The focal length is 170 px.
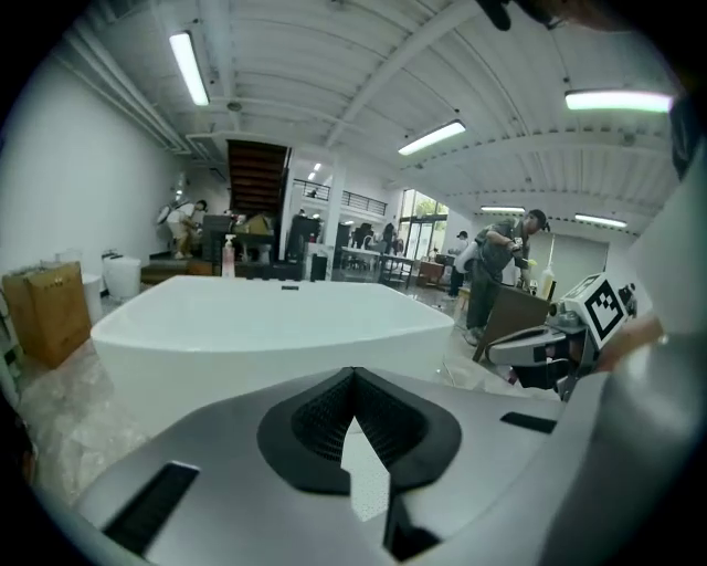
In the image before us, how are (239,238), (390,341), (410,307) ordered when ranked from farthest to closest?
(239,238) → (410,307) → (390,341)

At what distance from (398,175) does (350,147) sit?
135.1 centimetres

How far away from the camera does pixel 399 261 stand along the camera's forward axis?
13.327 ft

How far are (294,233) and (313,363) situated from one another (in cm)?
333.2

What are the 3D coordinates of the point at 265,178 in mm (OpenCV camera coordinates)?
(-2221, -2647, 3591)

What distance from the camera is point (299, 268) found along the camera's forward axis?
3.35m

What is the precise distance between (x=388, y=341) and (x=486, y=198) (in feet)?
17.72

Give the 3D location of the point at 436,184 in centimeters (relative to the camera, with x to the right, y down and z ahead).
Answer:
(226.7, -267.5, 390.4)

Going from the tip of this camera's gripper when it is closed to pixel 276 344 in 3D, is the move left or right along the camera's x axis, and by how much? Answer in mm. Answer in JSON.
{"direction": "left", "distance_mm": 214}

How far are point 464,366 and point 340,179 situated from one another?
3757 millimetres

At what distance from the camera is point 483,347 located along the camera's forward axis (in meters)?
1.33

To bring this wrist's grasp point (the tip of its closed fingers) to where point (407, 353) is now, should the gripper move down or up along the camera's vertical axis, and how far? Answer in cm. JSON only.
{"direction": "down", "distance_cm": 23.7}

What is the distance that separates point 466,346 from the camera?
1694mm

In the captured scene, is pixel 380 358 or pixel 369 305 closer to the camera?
pixel 380 358

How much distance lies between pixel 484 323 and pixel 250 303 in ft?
8.08

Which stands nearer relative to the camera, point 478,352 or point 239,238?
point 478,352

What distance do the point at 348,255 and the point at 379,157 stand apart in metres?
2.40

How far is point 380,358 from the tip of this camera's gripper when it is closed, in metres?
0.53

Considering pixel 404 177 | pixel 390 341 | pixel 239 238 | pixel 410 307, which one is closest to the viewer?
pixel 390 341

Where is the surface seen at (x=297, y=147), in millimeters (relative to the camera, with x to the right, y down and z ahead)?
(-1130, -2756, 2793)

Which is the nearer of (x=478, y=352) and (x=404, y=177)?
(x=478, y=352)

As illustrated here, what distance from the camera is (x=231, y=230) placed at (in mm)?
2699

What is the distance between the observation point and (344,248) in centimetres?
351.6

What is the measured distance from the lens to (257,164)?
3.12 metres

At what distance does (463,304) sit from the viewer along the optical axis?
3333 millimetres

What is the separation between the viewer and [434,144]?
7.686ft

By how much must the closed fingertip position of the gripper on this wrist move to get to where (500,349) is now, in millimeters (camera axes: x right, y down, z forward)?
(192, 38, 66)
